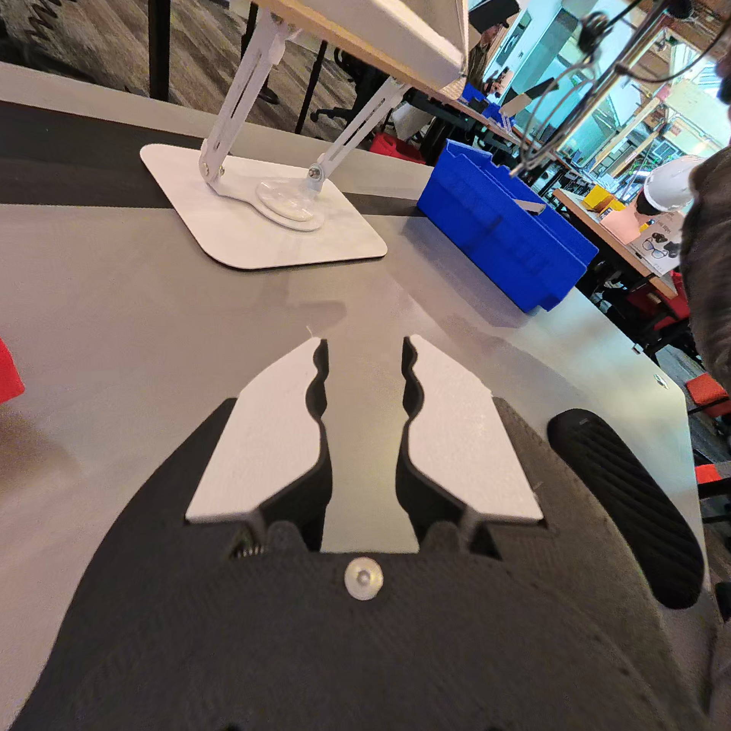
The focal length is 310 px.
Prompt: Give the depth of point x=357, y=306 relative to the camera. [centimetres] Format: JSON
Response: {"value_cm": 30.1}

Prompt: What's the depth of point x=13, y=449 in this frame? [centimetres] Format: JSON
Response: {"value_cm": 13.2}

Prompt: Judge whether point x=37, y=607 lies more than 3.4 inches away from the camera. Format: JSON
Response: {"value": true}

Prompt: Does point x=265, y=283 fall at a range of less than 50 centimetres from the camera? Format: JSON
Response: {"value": true}

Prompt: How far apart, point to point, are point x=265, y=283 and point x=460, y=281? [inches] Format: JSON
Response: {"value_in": 11.7}

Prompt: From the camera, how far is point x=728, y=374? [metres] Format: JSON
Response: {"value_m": 0.369}

